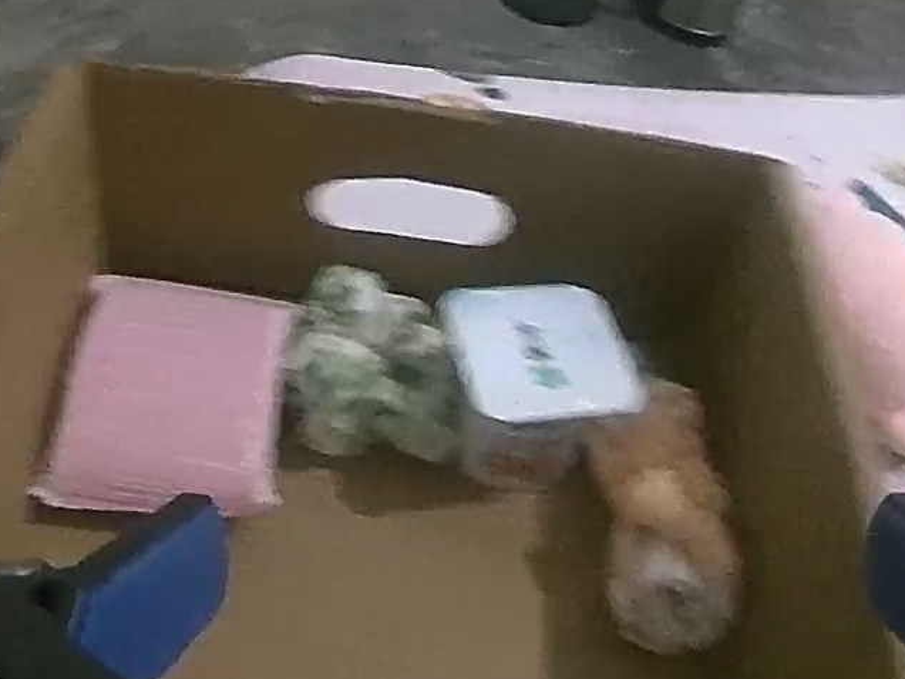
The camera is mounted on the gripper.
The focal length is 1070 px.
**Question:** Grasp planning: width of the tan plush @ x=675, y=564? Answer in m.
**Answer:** Approximately 0.041 m.

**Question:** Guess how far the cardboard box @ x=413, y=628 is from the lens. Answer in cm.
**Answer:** Approximately 36.4 cm.

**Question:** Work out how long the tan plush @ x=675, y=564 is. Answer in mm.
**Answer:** Approximately 97 mm.

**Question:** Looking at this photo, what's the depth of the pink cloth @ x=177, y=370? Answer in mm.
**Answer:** Approximately 386 mm.

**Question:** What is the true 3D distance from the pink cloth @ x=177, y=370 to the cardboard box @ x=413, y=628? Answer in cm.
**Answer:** Approximately 13.1 cm.

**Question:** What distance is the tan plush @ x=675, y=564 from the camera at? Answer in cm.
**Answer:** Approximately 36.0 cm.

